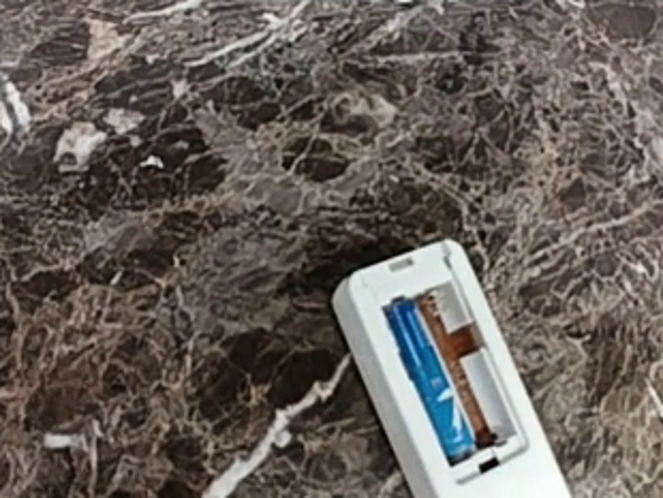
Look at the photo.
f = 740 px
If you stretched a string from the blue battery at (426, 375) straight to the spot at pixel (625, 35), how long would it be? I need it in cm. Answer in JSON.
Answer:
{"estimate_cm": 16.9}
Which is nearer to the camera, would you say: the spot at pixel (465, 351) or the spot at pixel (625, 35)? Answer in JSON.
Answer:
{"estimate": "spot at pixel (465, 351)"}
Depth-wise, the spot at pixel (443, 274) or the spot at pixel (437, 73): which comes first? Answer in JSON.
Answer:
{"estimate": "spot at pixel (443, 274)"}
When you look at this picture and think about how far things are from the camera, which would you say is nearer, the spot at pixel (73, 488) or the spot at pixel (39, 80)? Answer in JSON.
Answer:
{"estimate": "spot at pixel (73, 488)"}
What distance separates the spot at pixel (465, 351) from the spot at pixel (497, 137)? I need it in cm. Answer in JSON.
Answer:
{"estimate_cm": 8.1}
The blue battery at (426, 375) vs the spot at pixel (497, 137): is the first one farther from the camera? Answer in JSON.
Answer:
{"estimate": false}
